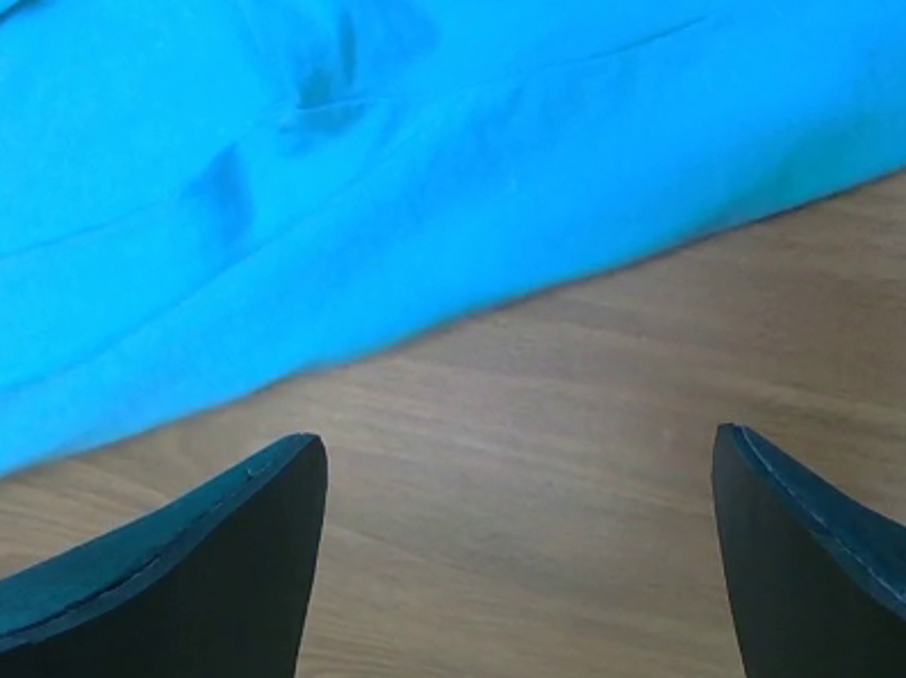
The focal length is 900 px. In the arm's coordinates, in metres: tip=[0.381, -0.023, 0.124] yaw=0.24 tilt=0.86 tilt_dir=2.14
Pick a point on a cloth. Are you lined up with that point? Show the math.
Cloth: pixel (221, 87)
Going straight down, the gripper lands at: (659, 379)
Gap right in the image ≈ -0.129 m
Gap up in the image ≈ 0.085 m
Image right, in the arm's axes = (cos(yaw), sin(yaw)) = (cos(0.24), sin(0.24)) = (0.971, 0.238)
Image up, in the arm's axes = (-sin(yaw), cos(yaw)) = (-0.238, 0.971)
Move = gap right × image right + gap up × image up = -0.129 × (0.971, 0.238) + 0.085 × (-0.238, 0.971) = (-0.145, 0.052) m
New position = tip + move = (0.381, -0.023) + (-0.145, 0.052) = (0.236, 0.029) m
Distance to move = √((-0.145)² + 0.052²) = 0.154 m
Lined up (within 0.02 m)? 0.154 ≥ 0.02, so no
